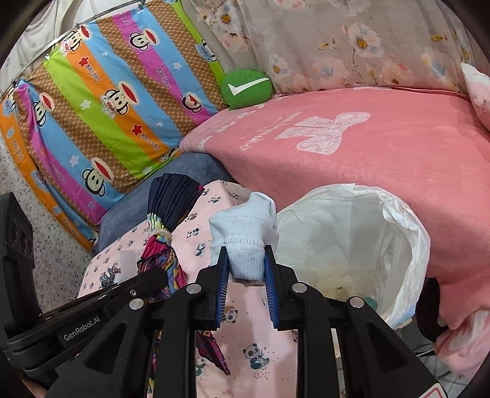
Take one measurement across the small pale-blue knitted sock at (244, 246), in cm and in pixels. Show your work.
Physical size ≈ 5.8 cm
Edges: (243, 203), (245, 285)
Size in the image = √((245 − 243)² + (285 − 203)²) = 82 px
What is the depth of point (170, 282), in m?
0.149
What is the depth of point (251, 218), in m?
0.121
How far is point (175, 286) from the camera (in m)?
0.151
